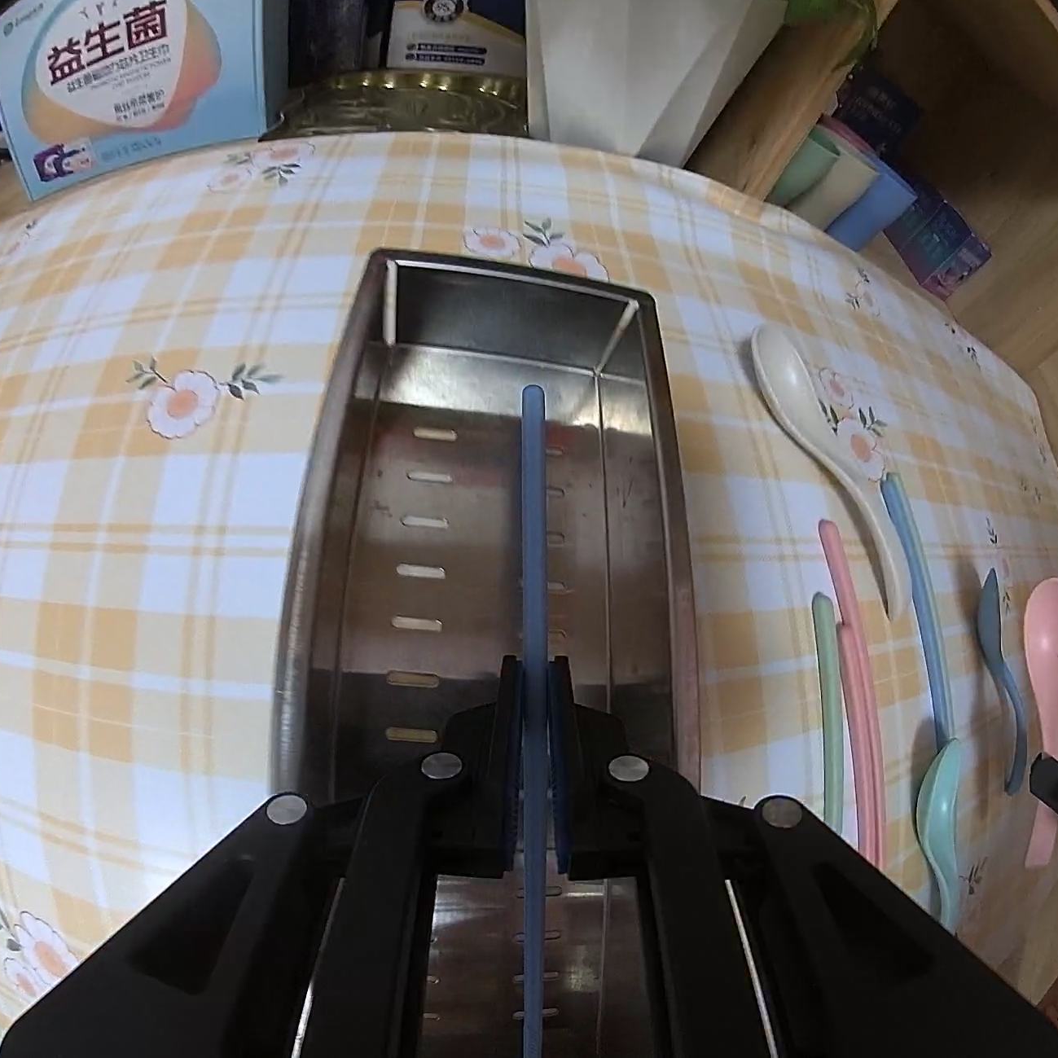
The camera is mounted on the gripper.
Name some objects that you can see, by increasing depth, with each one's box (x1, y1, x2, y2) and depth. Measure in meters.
- metal tray: [272, 251, 699, 1058], 0.143 m
- pink chopstick: [819, 520, 887, 869], 0.166 m
- green chopstick: [812, 593, 844, 836], 0.177 m
- white spoon: [751, 324, 911, 621], 0.198 m

